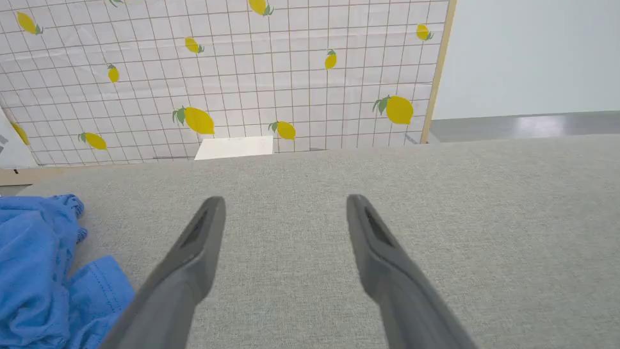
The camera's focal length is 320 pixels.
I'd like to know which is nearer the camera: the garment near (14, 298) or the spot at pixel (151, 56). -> garment near (14, 298)
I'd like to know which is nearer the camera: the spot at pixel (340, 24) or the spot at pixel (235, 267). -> spot at pixel (235, 267)
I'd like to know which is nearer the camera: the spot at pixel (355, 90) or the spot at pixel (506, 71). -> spot at pixel (355, 90)
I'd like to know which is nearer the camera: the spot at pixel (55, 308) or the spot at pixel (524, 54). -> spot at pixel (55, 308)
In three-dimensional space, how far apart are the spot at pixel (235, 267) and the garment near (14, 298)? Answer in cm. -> 15
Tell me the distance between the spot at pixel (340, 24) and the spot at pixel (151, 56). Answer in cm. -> 49
